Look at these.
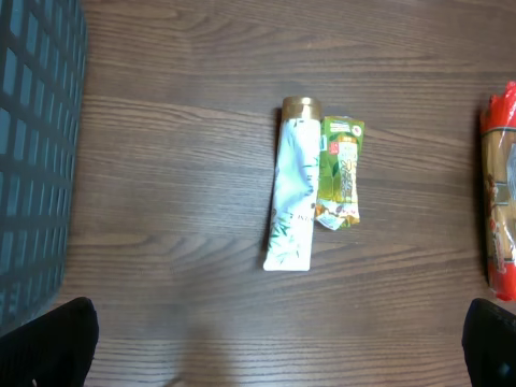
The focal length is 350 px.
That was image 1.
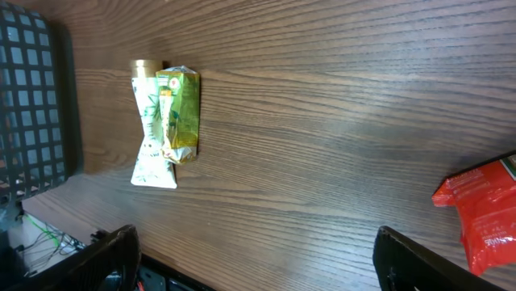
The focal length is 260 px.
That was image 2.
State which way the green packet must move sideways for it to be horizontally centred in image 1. left
